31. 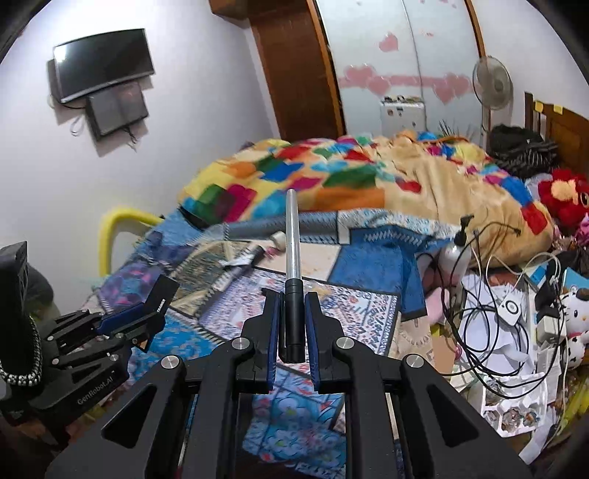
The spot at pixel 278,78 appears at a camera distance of 224.9 centimeters.
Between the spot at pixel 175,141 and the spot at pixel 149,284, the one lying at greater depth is the spot at pixel 175,141.
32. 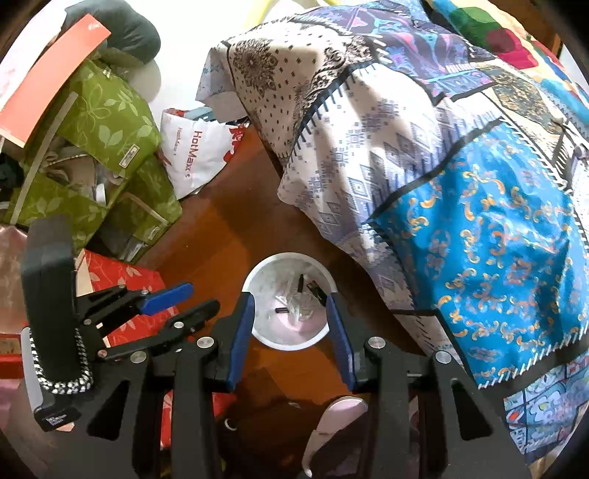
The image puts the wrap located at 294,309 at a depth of 55.3 centimeters.
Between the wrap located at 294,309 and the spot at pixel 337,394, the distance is 26.2 centimeters.
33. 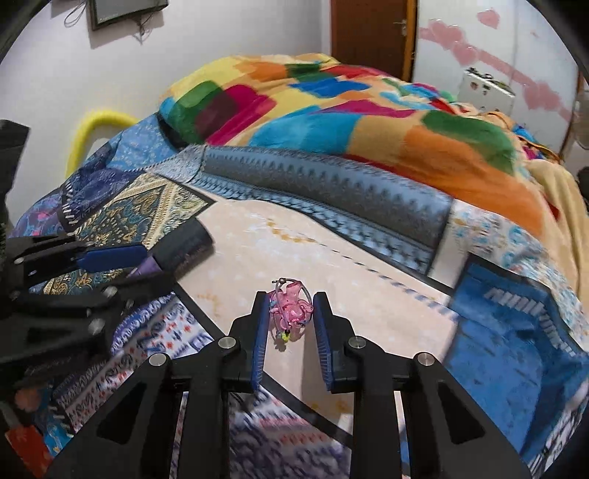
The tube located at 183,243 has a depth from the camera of 15.5 centimeters.
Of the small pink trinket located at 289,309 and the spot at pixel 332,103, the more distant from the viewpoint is the spot at pixel 332,103.
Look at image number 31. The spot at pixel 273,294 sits 11.6 centimeters from the camera.
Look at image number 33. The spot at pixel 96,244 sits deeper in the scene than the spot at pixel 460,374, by 10.2 centimeters.
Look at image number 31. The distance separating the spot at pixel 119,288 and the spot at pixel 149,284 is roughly 11.2 centimeters.
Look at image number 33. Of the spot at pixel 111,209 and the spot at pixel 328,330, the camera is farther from the spot at pixel 111,209.
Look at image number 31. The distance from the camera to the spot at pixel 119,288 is 48.4 centimeters.
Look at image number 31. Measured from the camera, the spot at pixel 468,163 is 71.4 centimeters away.
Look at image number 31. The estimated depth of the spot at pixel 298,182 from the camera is 71.9 centimeters.
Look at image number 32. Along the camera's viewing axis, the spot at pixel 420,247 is 17.2 centimeters out.
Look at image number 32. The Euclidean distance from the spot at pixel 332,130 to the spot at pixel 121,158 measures 46.7 centimeters.
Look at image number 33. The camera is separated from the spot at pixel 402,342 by 12.4 centimeters.
